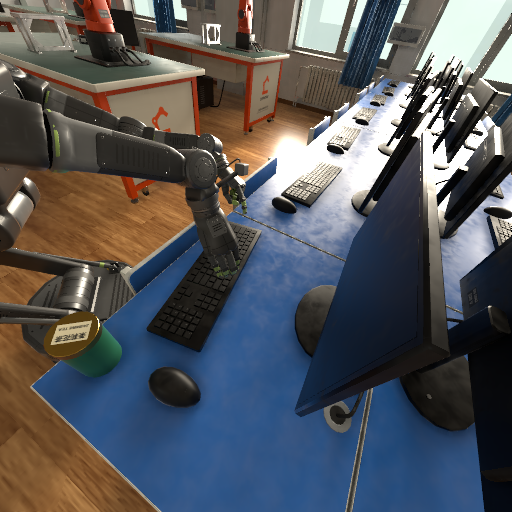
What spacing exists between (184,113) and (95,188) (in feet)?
3.523

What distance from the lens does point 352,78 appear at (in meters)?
3.784

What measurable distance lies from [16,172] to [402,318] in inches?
35.53

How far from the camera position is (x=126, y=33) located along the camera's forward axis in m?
2.780

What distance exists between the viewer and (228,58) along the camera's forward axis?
111.61 inches

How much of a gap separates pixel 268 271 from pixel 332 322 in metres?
0.296

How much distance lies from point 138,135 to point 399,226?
2.874 ft

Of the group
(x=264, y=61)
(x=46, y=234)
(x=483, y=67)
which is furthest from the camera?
(x=483, y=67)

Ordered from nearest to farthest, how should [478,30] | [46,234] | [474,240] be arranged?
[474,240] → [46,234] → [478,30]

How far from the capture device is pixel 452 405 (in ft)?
1.540

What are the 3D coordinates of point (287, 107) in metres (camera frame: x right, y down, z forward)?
(0.640, -3.018, 4.579)

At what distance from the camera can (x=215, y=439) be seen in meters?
0.403

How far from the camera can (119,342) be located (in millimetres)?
496

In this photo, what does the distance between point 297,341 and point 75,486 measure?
1.065 meters

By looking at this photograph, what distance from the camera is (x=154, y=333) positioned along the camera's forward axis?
50.9 cm

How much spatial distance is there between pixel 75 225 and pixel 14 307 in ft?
3.738

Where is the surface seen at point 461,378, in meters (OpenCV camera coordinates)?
(0.464, 0.277, 0.509)

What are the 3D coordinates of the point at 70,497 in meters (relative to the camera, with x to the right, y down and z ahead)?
(-0.681, 0.886, 0.827)

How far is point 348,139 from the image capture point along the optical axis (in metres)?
1.461

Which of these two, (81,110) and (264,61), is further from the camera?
(264,61)

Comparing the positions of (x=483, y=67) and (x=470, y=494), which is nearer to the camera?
(x=470, y=494)

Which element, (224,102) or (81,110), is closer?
(81,110)

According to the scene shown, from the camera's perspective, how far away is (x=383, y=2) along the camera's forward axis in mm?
3141
